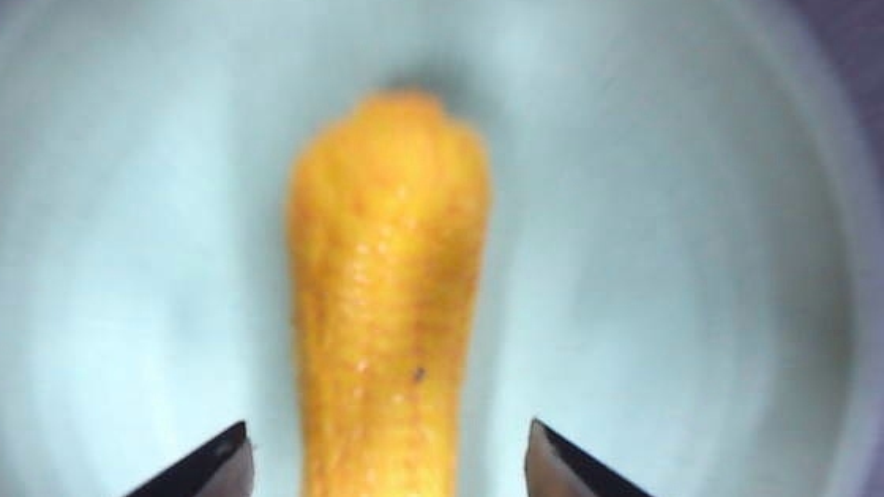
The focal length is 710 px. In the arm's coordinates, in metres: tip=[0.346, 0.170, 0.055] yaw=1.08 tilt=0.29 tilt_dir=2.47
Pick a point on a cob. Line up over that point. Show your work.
Cob: pixel (387, 399)
Spot straight below the gripper: (389, 432)
Offset right in the image ≈ 0.000 m
Offset up in the image ≈ 0.007 m
Image right, in the arm's axes = (cos(yaw), sin(yaw)) = (cos(1.08), sin(1.08)) = (0.471, 0.882)
Image up, in the arm's axes = (-sin(yaw), cos(yaw)) = (-0.882, 0.471)
Move = offset right × image right + offset up × image up = 0.000 × (0.471, 0.882) + 0.007 × (-0.882, 0.471) = (-0.006, 0.003) m
New position = tip + move = (0.346, 0.170) + (-0.006, 0.003) = (0.340, 0.173) m
Length of the move = √((-0.006)² + 0.003²) = 0.007 m
Lined up before moving (within 0.02 m)? 0.007 < 0.02, so yes
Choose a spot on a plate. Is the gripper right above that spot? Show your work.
Plate: pixel (62, 275)
Spot straight below the gripper: (389, 432)
Offset right in the image ≈ -0.073 m
Offset up in the image ≈ 0.029 m
Image right, in the arm's axes = (cos(yaw), sin(yaw)) = (cos(1.08), sin(1.08)) = (0.471, 0.882)
Image up, in the arm's axes = (-sin(yaw), cos(yaw)) = (-0.882, 0.471)
Move = offset right × image right + offset up × image up = -0.073 × (0.471, 0.882) + 0.029 × (-0.882, 0.471) = (-0.060, -0.051) m
New position = tip + move = (0.346, 0.170) + (-0.060, -0.051) = (0.286, 0.119) m
Length of the move = √((-0.060)² + (-0.051)²) = 0.079 m
Lined up (within 0.02 m)? 0.079 ≥ 0.02, so no
